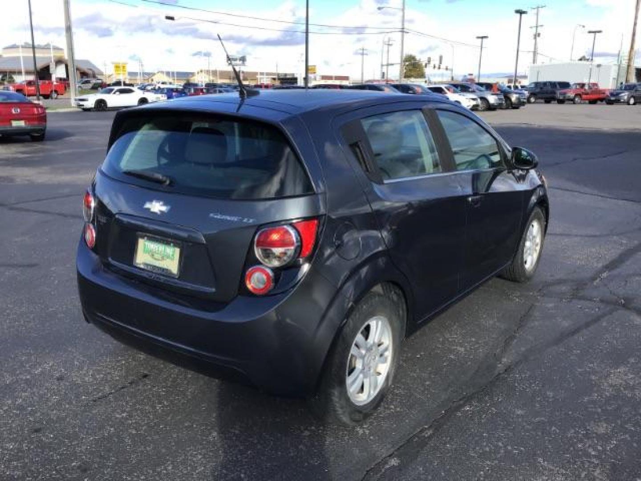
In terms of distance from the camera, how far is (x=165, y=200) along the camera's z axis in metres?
2.87

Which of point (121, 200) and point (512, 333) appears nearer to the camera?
point (121, 200)

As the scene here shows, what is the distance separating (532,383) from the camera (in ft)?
11.4

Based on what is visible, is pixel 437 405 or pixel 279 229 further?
pixel 437 405

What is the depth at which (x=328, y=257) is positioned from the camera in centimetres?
269

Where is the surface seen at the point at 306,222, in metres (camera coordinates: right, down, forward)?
(-0.06, -0.08, 2.66)

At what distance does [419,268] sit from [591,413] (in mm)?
1194

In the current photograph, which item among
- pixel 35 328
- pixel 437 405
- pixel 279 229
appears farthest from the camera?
pixel 35 328

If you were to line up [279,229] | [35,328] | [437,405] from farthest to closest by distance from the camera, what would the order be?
[35,328], [437,405], [279,229]

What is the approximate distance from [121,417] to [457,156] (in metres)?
2.56

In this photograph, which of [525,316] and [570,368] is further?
[525,316]

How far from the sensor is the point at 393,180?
10.6ft

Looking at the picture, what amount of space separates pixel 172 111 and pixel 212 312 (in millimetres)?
1152

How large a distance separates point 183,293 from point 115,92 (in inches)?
1539

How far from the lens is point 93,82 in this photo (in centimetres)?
7694

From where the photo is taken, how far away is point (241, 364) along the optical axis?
106 inches

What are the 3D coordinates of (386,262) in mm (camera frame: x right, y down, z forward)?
(332, 111, 2982)

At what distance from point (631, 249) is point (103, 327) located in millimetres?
5523

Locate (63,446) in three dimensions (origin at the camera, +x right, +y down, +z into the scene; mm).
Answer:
(-1236, 994, 2840)

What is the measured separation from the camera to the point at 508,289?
16.5 ft

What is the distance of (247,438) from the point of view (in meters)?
2.91

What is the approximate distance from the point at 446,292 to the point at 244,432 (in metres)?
1.51

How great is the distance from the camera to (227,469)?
269cm
